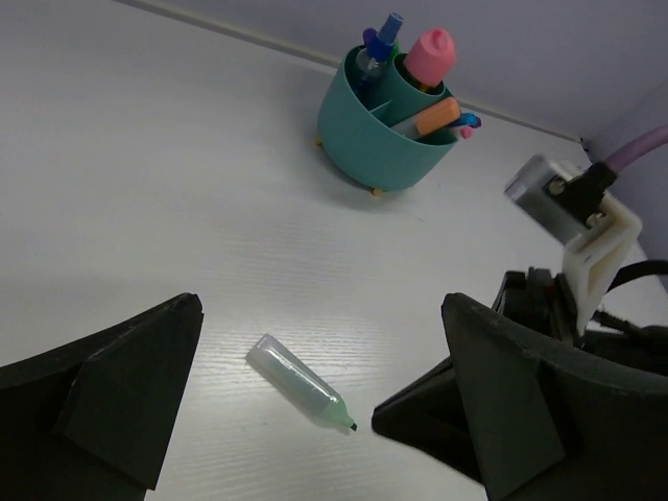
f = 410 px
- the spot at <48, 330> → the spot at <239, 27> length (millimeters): 448
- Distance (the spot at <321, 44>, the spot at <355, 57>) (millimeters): 193
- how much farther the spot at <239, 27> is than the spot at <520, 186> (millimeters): 365
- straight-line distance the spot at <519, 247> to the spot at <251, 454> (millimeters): 422
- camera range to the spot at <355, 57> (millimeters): 417
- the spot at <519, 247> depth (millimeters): 538
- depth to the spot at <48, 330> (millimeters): 266
